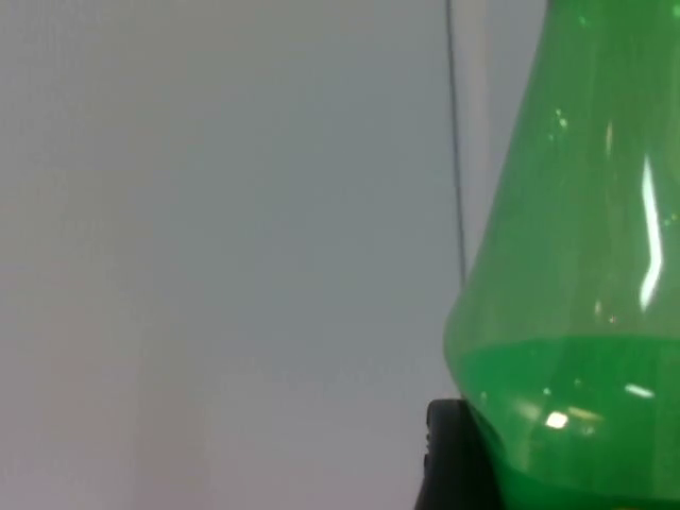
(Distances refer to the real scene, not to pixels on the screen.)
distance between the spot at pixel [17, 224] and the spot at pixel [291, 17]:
6.4 inches
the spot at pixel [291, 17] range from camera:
11.3 inches
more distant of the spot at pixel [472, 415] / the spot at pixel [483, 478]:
The spot at pixel [472, 415]
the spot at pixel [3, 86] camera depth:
11.7 inches
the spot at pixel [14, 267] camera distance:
12.5 inches
